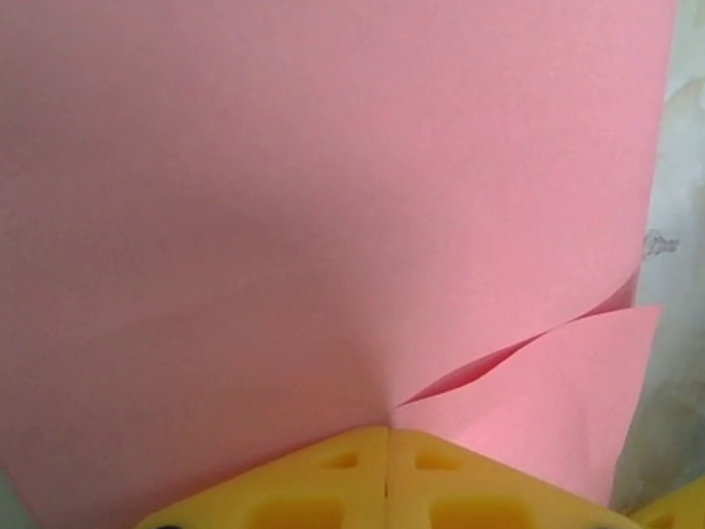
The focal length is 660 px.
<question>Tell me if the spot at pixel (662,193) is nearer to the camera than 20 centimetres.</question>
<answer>Yes.</answer>
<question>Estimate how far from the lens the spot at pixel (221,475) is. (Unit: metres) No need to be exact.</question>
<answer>Around 0.08 metres.</answer>
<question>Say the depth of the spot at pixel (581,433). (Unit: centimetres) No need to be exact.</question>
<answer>Its depth is about 13 centimetres.</answer>
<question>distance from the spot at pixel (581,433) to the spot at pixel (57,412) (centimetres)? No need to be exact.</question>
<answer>10 centimetres or so.</answer>
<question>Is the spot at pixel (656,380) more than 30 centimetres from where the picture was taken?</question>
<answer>No.</answer>
